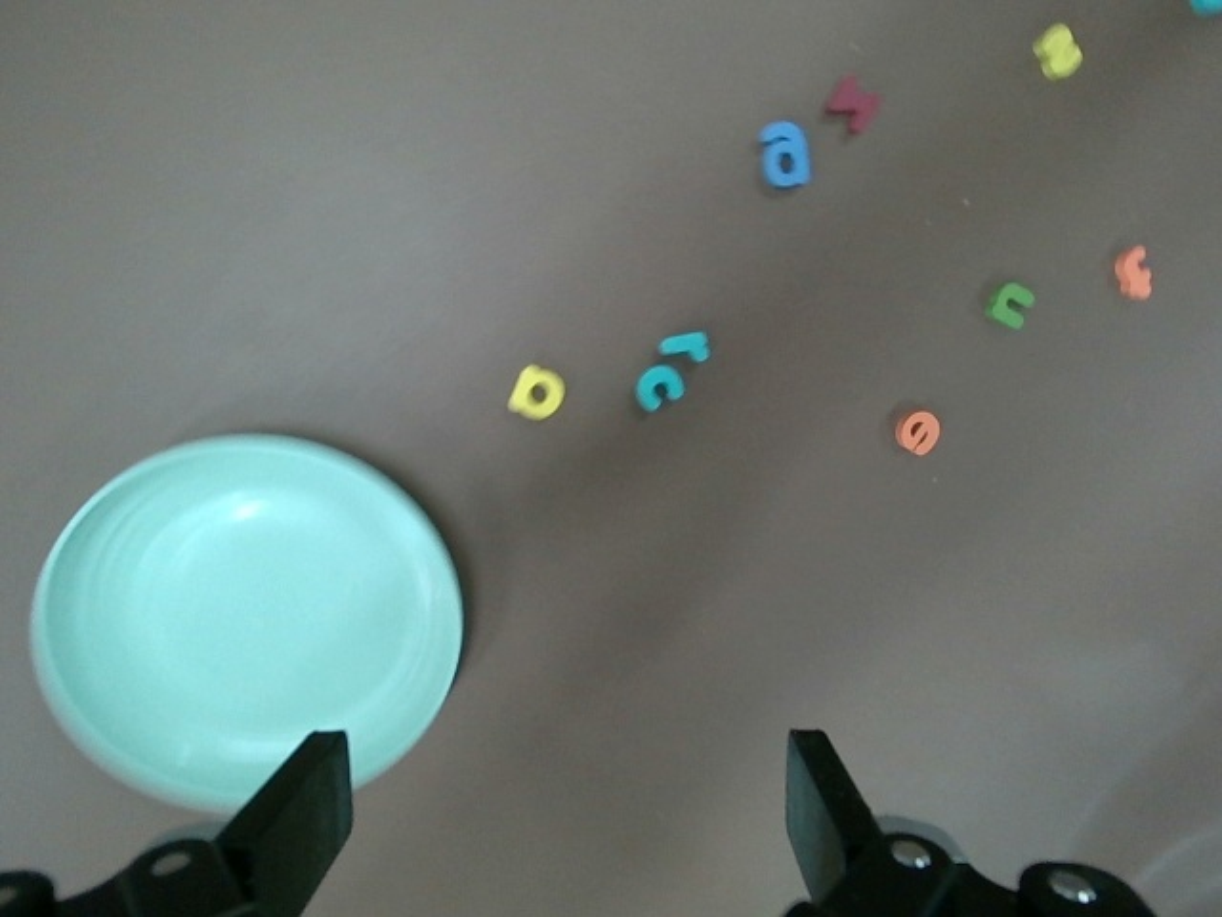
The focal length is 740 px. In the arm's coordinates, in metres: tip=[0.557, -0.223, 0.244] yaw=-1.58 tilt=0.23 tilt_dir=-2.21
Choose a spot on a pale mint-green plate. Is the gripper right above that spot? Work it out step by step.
Pale mint-green plate: pixel (249, 597)
Spot straight below the gripper: (509, 481)
Error right in the image ≈ -0.138 m
Error up in the image ≈ -0.050 m
Image right, in the arm's axes = (cos(yaw), sin(yaw)) = (cos(-1.58), sin(-1.58)) = (-0.009, -1.000)
Image up, in the arm's axes = (-sin(yaw), cos(yaw)) = (1.000, -0.009)
Move = error right · image right + error up · image up = -0.138 · (-0.009, -1.000) + (-0.050) · (1.000, -0.009) = (-0.049, 0.138) m
Goal = tip + move = (0.557, -0.223) + (-0.049, 0.138) = (0.508, -0.085) m
Length of the move = √((-0.049)² + 0.138²) = 0.146 m
Lined up (within 0.02 m)? 0.146 ≥ 0.02, so no
